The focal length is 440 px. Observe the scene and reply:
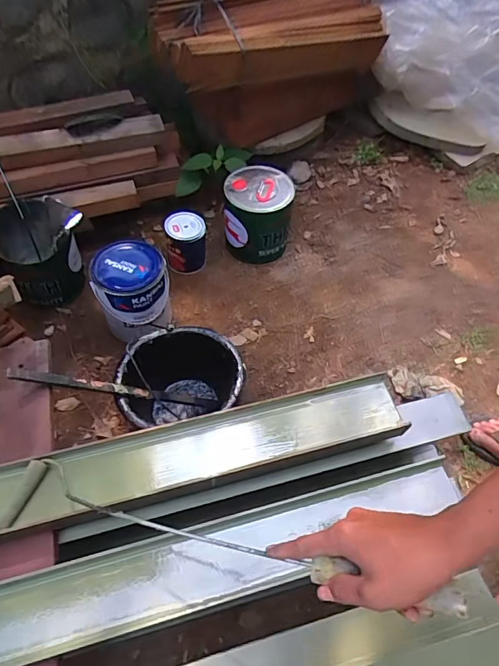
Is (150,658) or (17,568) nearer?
(17,568)

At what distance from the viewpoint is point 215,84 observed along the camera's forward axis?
1.121 metres

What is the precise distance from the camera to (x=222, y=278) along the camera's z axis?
1.232 meters

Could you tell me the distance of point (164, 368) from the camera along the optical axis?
943 millimetres

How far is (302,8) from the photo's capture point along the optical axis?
119.2 centimetres

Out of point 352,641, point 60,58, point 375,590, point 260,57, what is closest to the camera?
point 375,590

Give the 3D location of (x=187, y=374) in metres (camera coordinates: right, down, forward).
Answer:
(-0.138, 0.092, 0.972)

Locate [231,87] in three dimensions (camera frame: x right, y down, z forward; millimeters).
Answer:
(-49, -646, 1159)

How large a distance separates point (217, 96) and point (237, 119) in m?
0.146

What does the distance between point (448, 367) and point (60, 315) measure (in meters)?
1.001

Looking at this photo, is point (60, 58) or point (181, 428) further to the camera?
point (60, 58)

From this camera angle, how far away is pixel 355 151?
1558 mm

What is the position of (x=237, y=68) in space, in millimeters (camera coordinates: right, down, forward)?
(-29, -665, 1105)

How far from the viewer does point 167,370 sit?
3.110ft

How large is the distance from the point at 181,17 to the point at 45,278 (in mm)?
743

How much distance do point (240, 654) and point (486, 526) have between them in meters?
0.414

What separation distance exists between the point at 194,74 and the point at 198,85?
3.7 cm

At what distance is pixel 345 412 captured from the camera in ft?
2.350

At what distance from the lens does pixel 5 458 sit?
2.328 ft

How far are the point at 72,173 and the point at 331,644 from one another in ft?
3.831

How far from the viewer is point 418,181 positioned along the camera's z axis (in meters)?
1.546

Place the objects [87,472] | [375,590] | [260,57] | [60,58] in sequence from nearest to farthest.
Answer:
[375,590] < [87,472] < [260,57] < [60,58]

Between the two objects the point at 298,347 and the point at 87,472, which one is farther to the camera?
the point at 298,347
